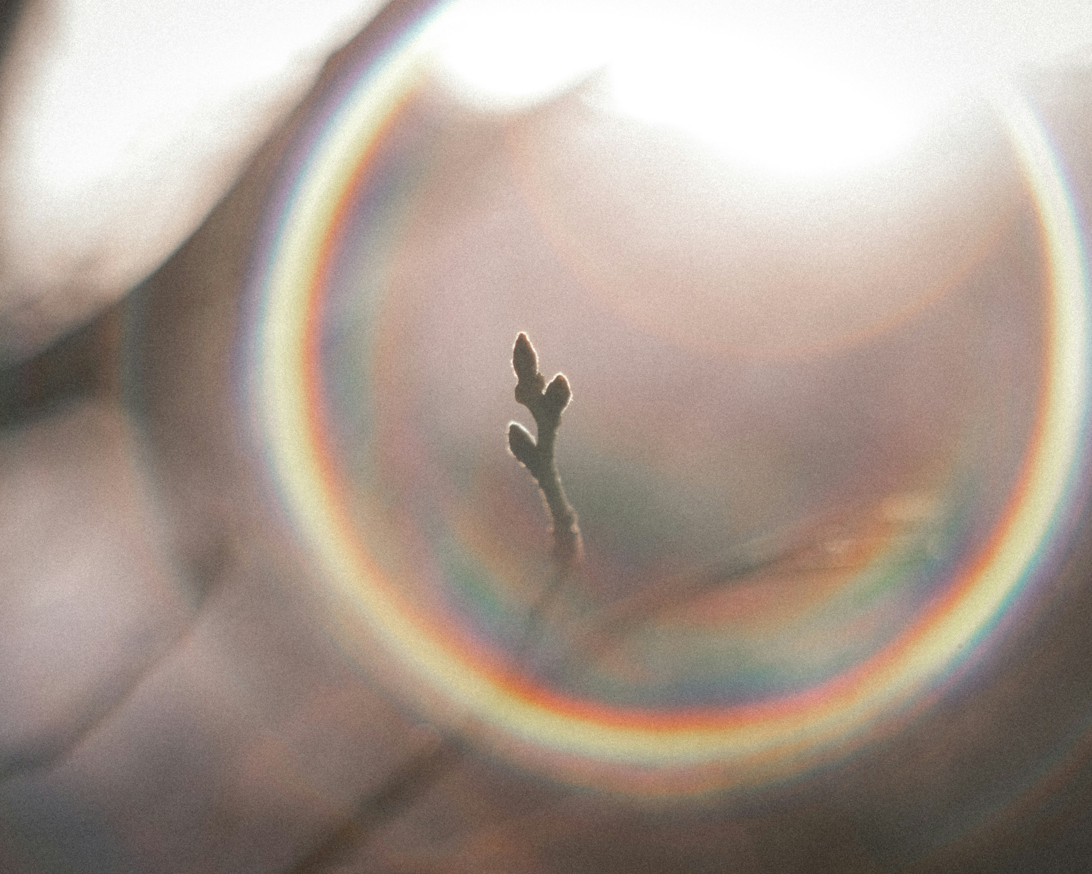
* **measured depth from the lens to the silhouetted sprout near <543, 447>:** 0.125 m
